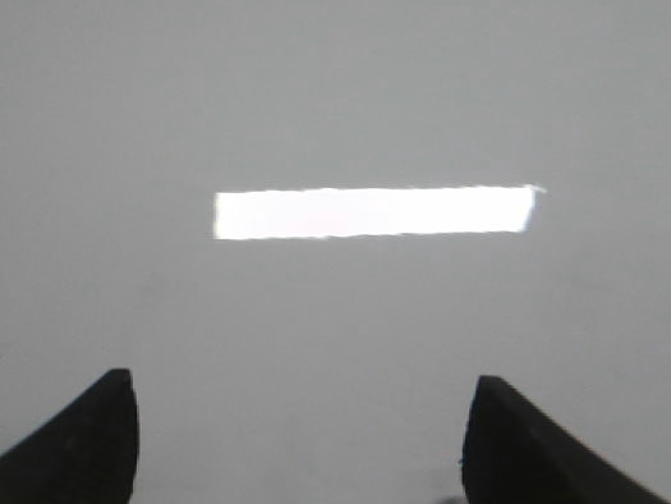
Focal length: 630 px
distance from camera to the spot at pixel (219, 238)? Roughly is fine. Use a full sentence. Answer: In this image, the depth of the spot at pixel (219, 238) is roughly 25 cm.
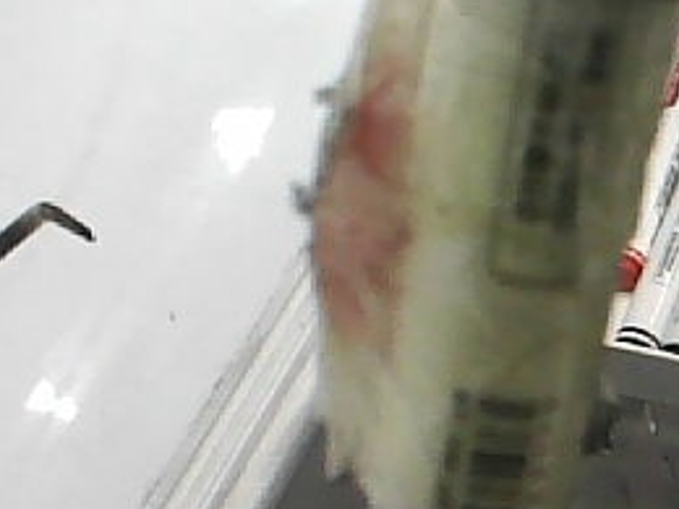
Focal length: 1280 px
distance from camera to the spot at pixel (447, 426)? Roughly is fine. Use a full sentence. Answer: In this image, the depth of the spot at pixel (447, 426) is roughly 8 cm.
